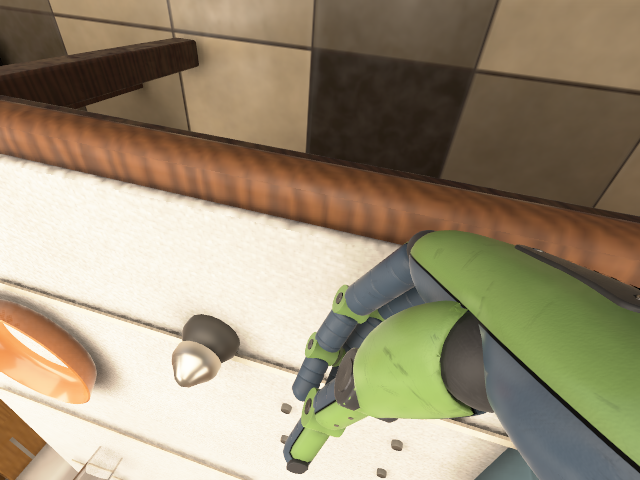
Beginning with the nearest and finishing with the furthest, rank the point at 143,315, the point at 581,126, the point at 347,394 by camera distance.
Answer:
the point at 347,394 < the point at 143,315 < the point at 581,126

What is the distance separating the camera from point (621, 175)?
853 millimetres

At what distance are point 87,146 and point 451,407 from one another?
0.944 ft

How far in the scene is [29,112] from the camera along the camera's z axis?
0.263 metres

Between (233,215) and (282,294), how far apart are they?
0.075 meters

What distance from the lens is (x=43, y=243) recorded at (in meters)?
0.313

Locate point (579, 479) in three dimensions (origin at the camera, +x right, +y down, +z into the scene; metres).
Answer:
(0.037, 0.034, 0.047)

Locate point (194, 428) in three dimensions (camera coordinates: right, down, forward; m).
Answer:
(-0.189, 0.284, 0.496)

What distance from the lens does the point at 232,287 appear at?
27.3 centimetres

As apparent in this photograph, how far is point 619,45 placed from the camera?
712mm

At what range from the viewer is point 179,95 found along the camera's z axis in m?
1.063

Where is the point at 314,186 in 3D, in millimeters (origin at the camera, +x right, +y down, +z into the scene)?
(-4, -35, 217)

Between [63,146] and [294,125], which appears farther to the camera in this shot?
[294,125]

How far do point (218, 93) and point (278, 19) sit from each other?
29.0 centimetres

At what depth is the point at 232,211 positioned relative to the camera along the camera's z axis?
23.0cm

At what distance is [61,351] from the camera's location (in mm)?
392

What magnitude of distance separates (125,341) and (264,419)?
0.192 meters

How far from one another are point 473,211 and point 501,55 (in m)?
0.787

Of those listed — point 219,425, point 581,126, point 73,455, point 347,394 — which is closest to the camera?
point 347,394

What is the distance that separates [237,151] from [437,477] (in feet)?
1.334

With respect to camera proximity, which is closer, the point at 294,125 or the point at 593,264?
the point at 593,264

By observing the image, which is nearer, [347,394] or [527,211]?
[347,394]

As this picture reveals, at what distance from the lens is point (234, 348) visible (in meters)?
0.309
